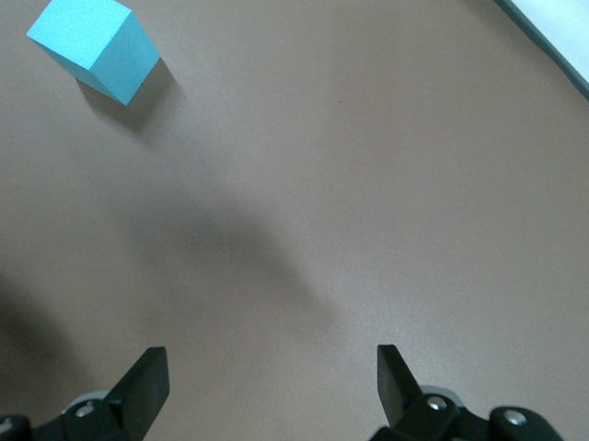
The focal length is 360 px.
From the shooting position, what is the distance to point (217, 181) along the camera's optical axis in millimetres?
315

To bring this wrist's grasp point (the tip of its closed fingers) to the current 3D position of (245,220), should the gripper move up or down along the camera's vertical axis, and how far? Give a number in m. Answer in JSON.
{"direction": "up", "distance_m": 0.061}

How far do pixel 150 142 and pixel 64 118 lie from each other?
85 millimetres

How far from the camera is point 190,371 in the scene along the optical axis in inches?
11.47

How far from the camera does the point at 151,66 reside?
13.00 inches

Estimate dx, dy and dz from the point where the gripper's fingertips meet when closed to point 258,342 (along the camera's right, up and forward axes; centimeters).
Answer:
(-2.1, -4.0, 13.1)

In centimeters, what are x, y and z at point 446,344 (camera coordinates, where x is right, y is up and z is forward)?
(12.5, -10.2, 29.3)

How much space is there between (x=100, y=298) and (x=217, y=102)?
0.200 metres

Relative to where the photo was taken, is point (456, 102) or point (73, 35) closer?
point (73, 35)

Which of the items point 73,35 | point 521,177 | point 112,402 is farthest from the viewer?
point 521,177

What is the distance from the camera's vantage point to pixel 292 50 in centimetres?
33.3

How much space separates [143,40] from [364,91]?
0.199 m

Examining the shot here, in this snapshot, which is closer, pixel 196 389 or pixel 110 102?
pixel 196 389

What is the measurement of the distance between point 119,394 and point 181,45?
0.319 m

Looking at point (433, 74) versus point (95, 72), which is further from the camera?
point (433, 74)

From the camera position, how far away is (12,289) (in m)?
0.302

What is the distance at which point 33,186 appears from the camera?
316 mm

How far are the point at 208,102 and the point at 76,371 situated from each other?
25.7cm

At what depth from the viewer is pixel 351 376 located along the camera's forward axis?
0.290 metres

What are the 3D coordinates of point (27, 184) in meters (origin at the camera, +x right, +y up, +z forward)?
(-0.241, 0.034, 0.316)

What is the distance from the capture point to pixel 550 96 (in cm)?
32.6

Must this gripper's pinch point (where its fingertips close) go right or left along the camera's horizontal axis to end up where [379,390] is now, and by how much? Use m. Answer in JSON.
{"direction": "right", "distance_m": 0.045}

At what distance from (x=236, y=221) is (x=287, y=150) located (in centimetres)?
7.8

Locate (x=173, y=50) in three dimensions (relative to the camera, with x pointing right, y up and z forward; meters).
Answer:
(-0.117, 0.162, 0.335)

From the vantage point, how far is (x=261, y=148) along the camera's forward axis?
12.57 inches

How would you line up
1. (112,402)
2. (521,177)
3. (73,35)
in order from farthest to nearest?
(521,177) > (73,35) > (112,402)

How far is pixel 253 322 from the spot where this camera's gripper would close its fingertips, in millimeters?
138
